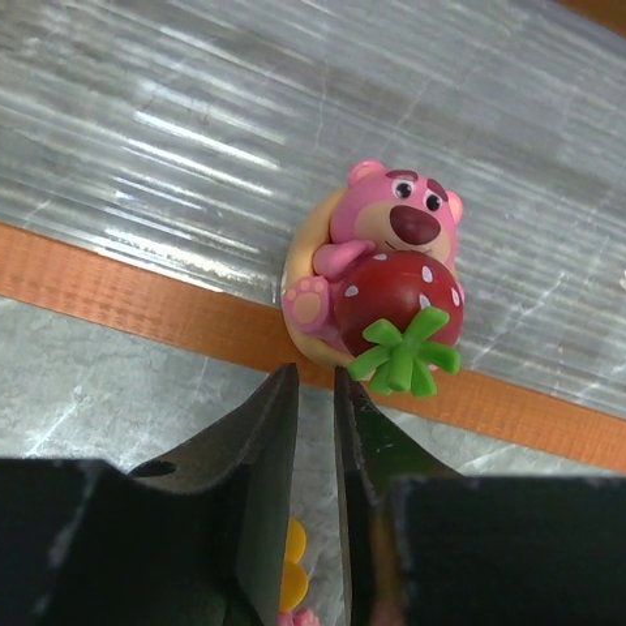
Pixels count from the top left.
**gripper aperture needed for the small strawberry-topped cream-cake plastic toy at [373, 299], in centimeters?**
about 5.3 cm

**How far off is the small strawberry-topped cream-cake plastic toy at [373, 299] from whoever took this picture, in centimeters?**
about 13.2 cm

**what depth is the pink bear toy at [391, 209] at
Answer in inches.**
about 5.7 in

